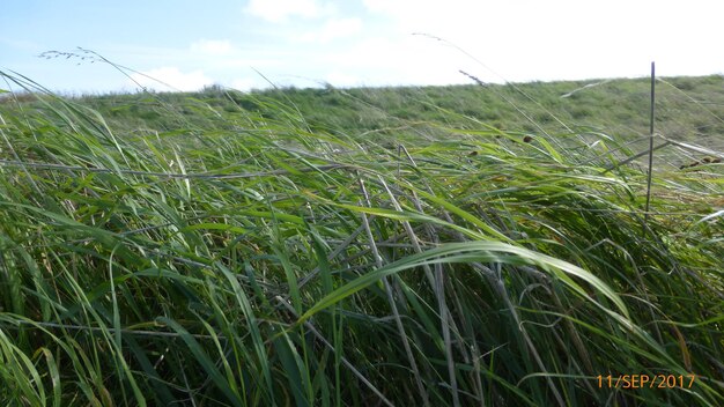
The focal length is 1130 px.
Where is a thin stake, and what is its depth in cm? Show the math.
Position in the image: (650, 146)
Endpoints: (647, 224), (654, 64)
Apparent size = √((654 - 647)² + (224 - 64)²) = 160 px
Physical size ≈ 45.0 cm
Depth = focal length · physical size / apparent size = 1130 · 45.0 / 160 = 317.8 cm
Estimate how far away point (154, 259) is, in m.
3.170
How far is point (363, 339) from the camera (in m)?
3.061
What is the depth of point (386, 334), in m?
3.033
